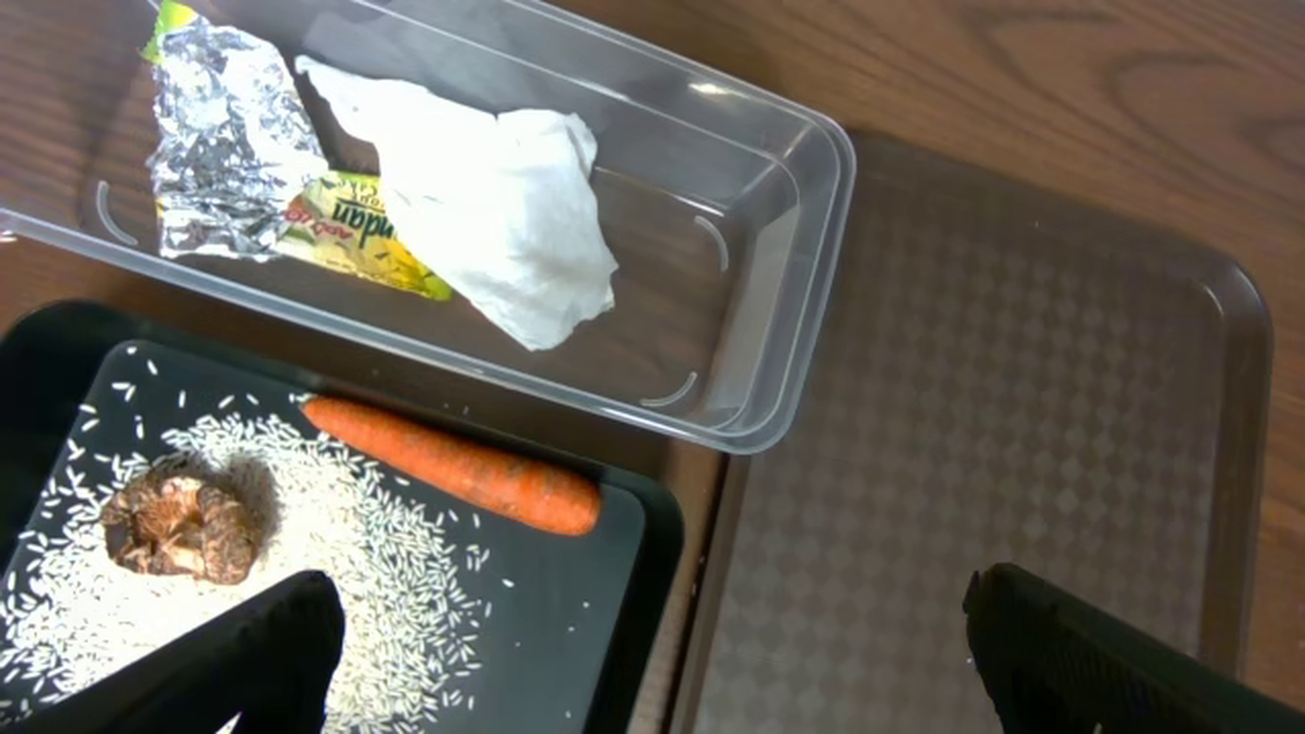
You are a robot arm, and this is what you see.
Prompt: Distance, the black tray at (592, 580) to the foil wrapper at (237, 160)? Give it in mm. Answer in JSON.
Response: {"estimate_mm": 242}

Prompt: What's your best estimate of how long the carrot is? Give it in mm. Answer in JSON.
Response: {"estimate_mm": 128}

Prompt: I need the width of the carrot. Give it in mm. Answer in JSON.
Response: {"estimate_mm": 22}

